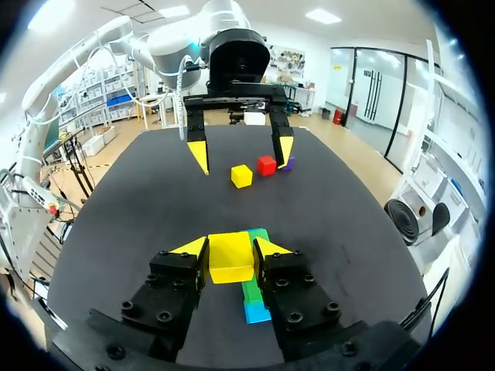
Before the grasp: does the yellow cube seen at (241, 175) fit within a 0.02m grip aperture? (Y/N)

N

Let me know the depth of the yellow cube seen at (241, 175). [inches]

11.9in

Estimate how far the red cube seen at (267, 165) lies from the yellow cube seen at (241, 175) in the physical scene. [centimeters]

6.8cm

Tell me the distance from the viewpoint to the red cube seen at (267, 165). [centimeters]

33.7cm

